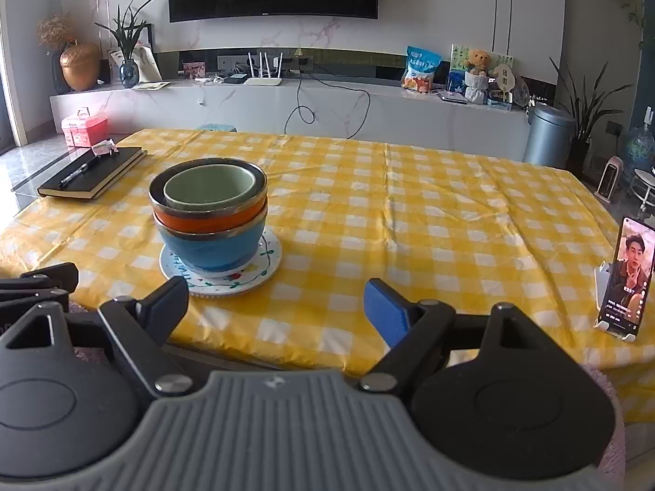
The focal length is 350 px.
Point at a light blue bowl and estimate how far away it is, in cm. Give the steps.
Pixel: (211, 255)
Edge pixels: (168, 247), (260, 238)
Size in pixels = sqrt((260 - 168)^2 + (247 - 238)^2) = 92 px
Real size ≈ 10.1 cm
Distance = focal length * real size / size in pixels = 350 * 10.1 / 92 = 38.4 cm
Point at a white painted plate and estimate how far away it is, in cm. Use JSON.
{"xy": [265, 261], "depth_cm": 40.1}
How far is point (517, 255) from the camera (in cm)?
39.8
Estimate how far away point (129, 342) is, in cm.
6.9
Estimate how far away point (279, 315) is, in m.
0.341
